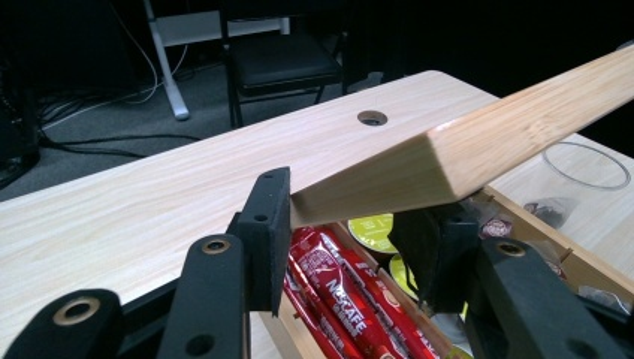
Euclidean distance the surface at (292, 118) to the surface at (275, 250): 466mm
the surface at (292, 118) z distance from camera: 528mm
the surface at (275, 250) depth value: 78mm
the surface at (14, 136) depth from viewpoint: 1256mm
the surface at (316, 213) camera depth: 105mm
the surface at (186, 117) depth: 1667mm
